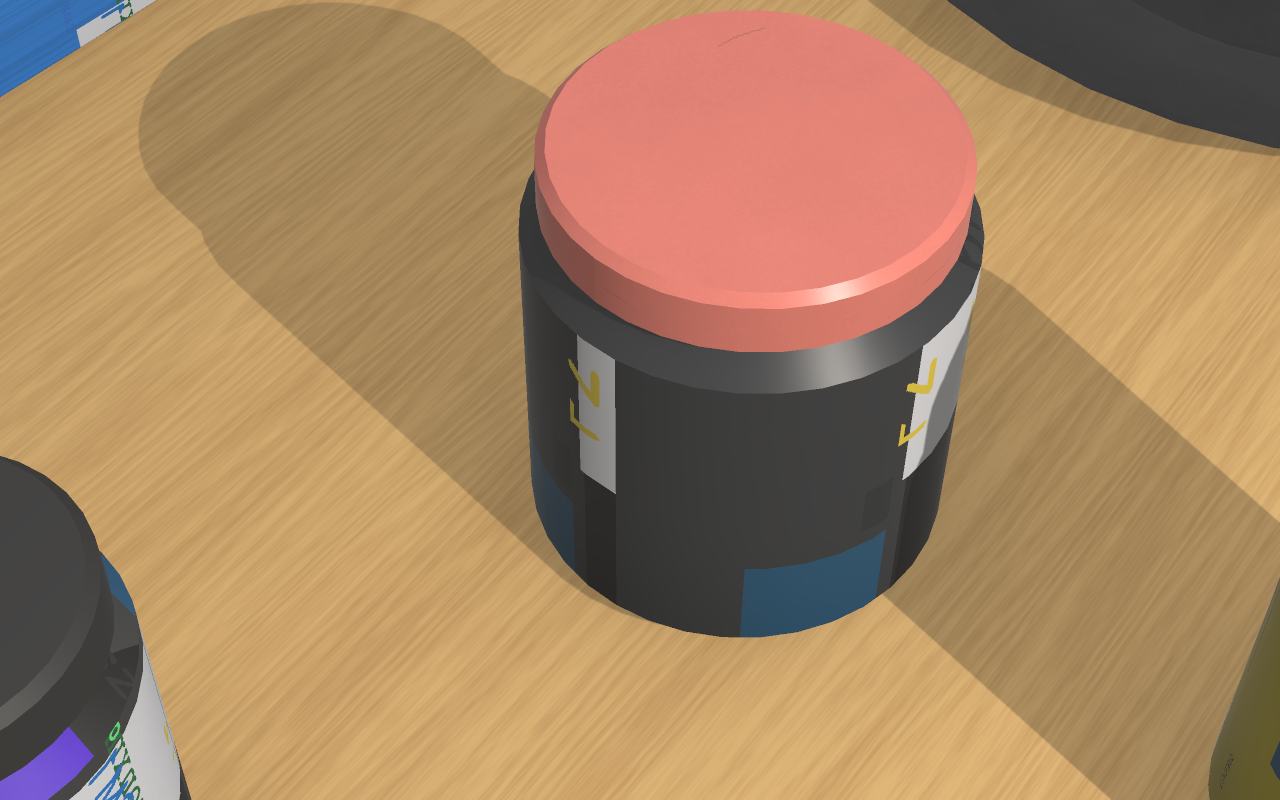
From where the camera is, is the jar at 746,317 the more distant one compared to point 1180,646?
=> no
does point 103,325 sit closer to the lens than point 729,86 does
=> no
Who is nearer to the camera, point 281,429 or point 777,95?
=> point 777,95
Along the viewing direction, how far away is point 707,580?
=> around 41.7 cm
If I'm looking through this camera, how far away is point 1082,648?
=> around 43.6 cm
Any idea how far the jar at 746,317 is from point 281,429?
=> around 15.0 cm
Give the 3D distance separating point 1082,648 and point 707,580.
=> around 8.2 cm
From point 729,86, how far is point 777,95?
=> around 0.9 cm
